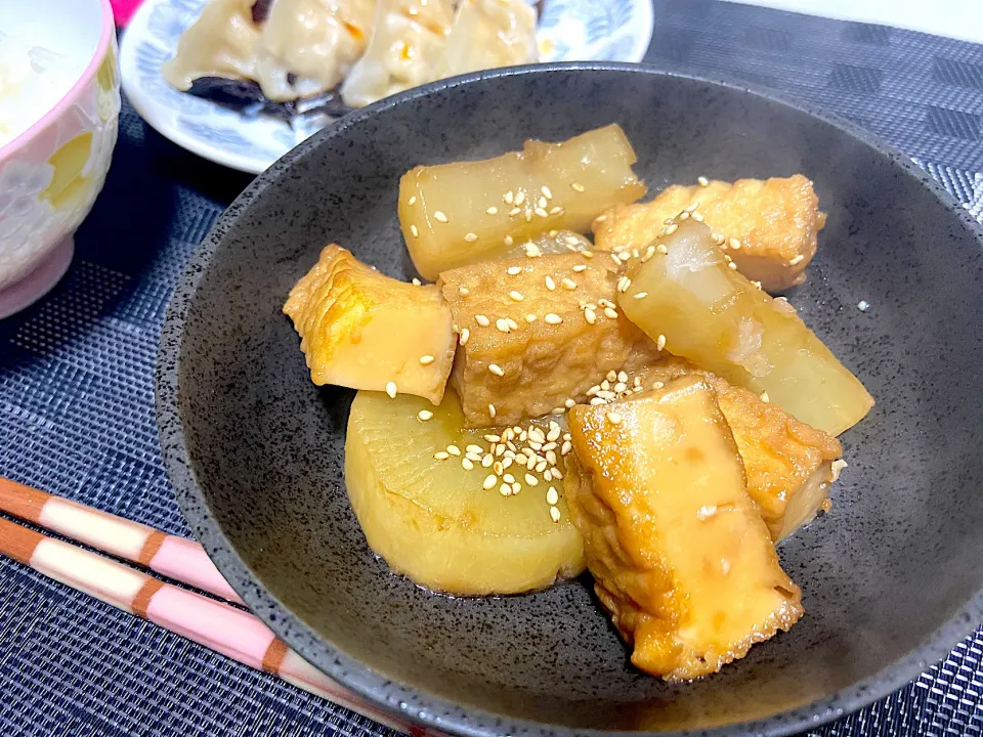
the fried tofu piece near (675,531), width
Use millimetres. Approx. 31 millimetres
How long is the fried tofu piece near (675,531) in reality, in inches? Approx. 2.0 inches
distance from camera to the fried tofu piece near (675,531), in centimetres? Approx. 17.5 centimetres
